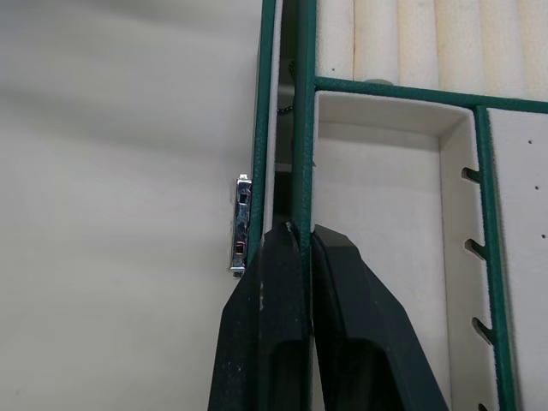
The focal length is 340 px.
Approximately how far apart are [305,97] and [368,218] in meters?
0.05

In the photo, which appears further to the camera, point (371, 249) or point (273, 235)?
point (371, 249)

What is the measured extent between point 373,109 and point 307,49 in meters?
0.03

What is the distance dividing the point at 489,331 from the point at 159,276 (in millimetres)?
134

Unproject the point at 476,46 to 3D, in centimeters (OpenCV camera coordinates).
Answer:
(7.5, -5.8, 12.3)

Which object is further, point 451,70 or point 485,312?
point 451,70

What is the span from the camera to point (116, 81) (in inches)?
7.14

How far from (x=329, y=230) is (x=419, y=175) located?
57 millimetres

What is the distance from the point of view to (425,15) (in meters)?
0.13

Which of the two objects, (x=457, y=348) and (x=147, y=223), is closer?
(x=457, y=348)

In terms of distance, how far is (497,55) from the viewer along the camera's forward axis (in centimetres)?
12.3

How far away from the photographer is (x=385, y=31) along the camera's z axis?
11.9cm

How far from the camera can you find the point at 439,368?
0.11m

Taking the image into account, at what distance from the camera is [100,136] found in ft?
0.57

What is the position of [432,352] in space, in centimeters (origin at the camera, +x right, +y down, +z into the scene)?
(5.4, 5.1, 11.4)

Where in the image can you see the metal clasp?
(241, 224)

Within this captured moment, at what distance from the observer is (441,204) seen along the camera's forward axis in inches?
4.89

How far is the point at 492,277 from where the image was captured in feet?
0.32
